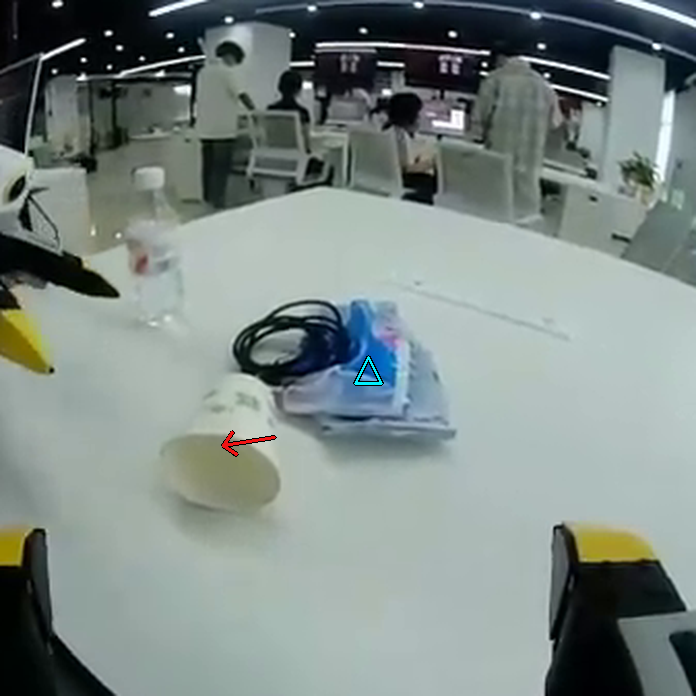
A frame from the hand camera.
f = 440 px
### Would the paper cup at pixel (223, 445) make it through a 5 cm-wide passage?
nope

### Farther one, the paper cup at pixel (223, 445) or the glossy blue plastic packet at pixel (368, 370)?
the glossy blue plastic packet

